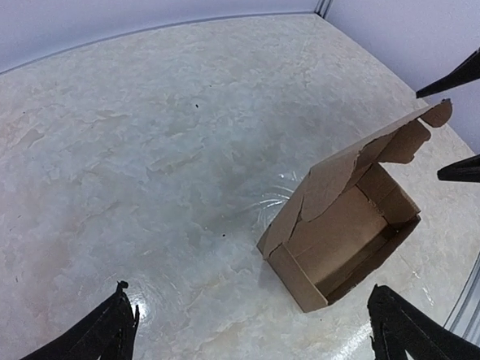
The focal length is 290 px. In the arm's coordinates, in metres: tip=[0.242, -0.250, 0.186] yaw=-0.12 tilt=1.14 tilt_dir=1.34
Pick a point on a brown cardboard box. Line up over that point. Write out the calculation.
Brown cardboard box: at (348, 215)
Spot straight below the gripper: (205, 338)
Offset right in the image ≈ 0.173 m
Offset up in the image ≈ 0.147 m
Image right, in the arm's axes = (cos(yaw), sin(yaw)) = (cos(-0.12), sin(-0.12)) = (0.993, -0.120)
Image up, in the arm's axes = (-sin(yaw), cos(yaw)) = (0.120, 0.993)
Move = offset right × image right + offset up × image up = 0.173 × (0.993, -0.120) + 0.147 × (0.120, 0.993) = (0.189, 0.125) m
Target = tip + move = (0.242, -0.250) + (0.189, 0.125) = (0.431, -0.125) m
Length of the move = √(0.189² + 0.125²) = 0.227 m
Lined up to begin with (within 0.02 m)? 0.227 ≥ 0.02, so no
